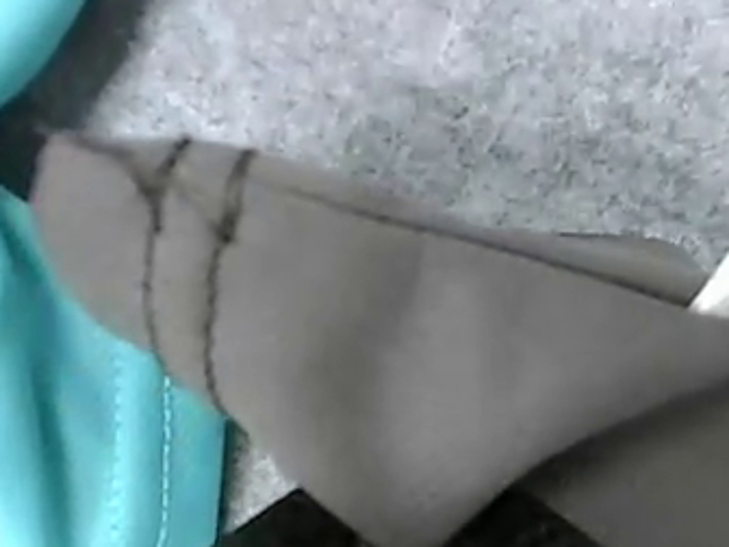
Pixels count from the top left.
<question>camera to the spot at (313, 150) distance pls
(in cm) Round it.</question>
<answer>Depth: 15 centimetres.</answer>
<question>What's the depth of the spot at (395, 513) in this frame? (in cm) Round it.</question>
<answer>It's about 12 centimetres away.</answer>
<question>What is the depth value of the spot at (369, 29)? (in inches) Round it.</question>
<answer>About 6 inches.</answer>
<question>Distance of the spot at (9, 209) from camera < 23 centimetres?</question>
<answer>Yes.</answer>
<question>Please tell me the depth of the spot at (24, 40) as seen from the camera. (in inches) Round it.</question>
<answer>Roughly 5 inches from the viewpoint.</answer>
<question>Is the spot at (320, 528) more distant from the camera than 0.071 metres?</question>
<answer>Yes.</answer>
